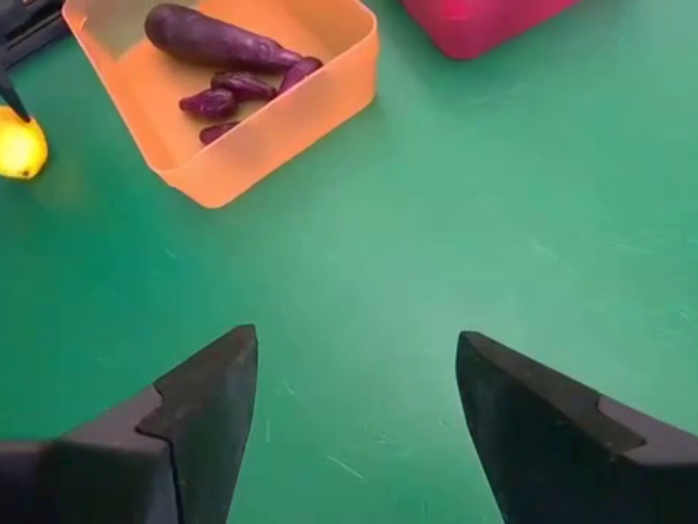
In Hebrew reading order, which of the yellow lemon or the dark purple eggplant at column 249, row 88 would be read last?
the yellow lemon

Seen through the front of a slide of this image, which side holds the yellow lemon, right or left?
left

